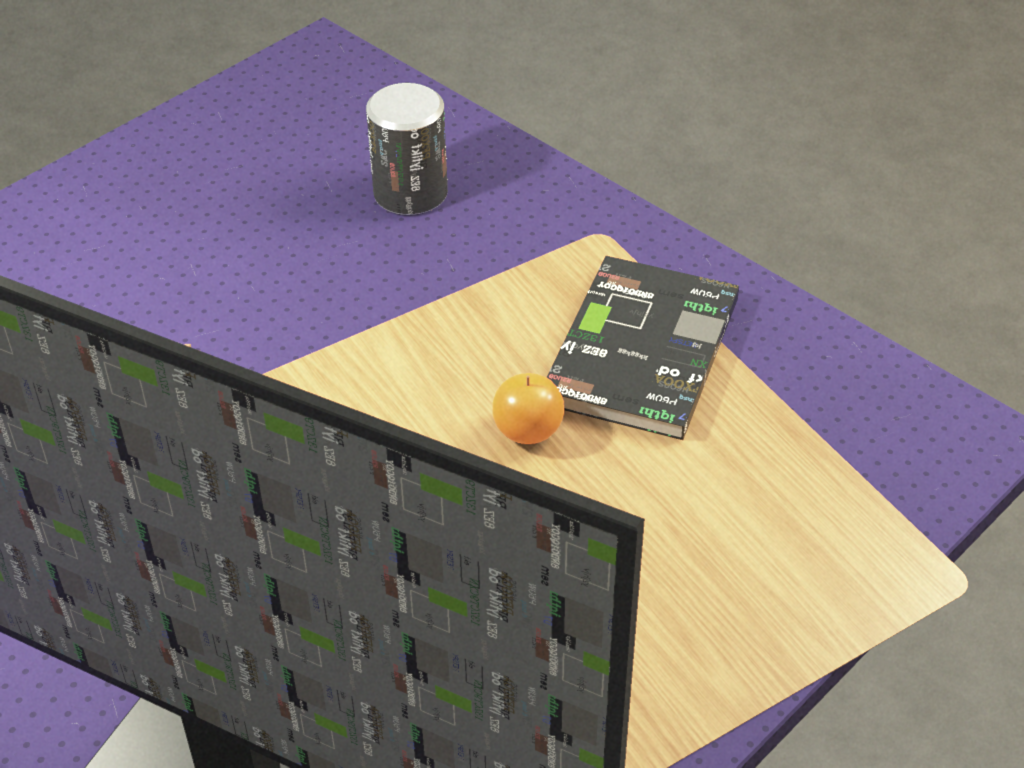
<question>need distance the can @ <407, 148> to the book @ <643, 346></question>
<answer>Around 0.30 m</answer>
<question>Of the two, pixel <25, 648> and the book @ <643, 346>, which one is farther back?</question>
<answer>The book @ <643, 346></answer>
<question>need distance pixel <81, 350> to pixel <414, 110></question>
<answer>Around 0.76 m</answer>
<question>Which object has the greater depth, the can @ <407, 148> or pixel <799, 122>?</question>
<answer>Pixel <799, 122></answer>
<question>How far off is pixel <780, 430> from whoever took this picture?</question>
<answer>Around 1.38 m</answer>
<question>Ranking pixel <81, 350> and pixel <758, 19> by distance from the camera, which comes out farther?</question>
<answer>Pixel <758, 19></answer>
